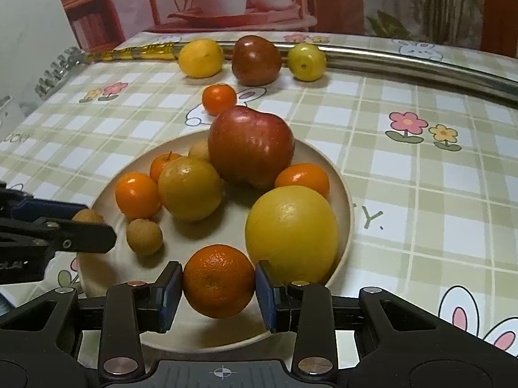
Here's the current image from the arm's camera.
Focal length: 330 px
1. With the yellow-green fruit @ (190, 186) as reference, answer right or left: where is the big lemon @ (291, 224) in the image?
Right
2. Given a maximum jaw aperture of 7 centimetres, is the yellow-green fruit @ (190, 186) too wide to be grasped between the jaws?
No
3. To be placed on the beige plate @ (193, 332), does the yellow-green fruit @ (190, 186) have to go down or up in the frame?
Down
4. In the image, going from the beige plate @ (193, 332) to the big lemon, is the direction up or down?
Up
5. To bring the big lemon to the beige plate @ (193, 332), should the robot move it toward the left or the right side of the image?
Left
